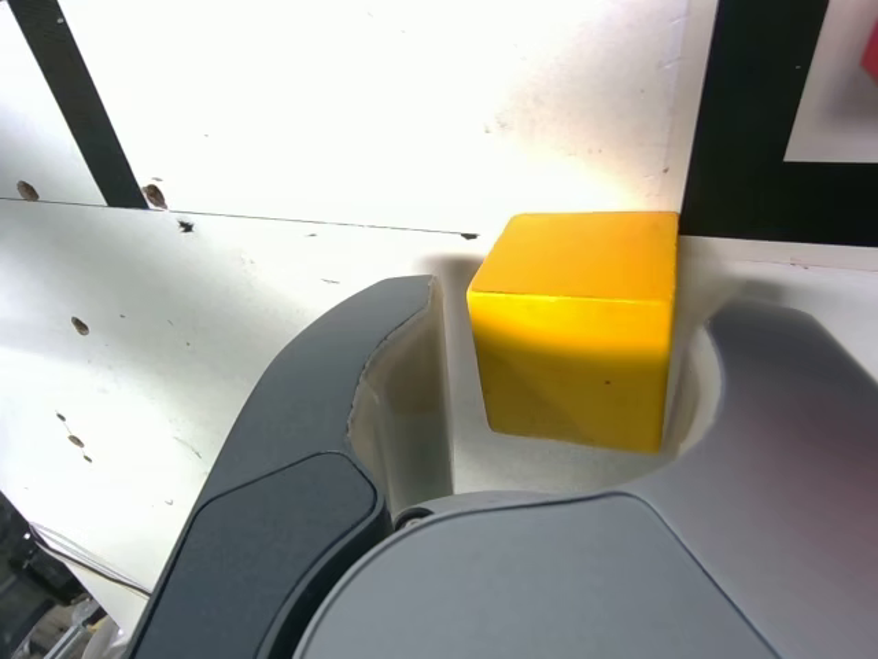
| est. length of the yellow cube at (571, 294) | 54 mm |
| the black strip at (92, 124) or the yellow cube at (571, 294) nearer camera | The yellow cube |
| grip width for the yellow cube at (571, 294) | 38 mm |
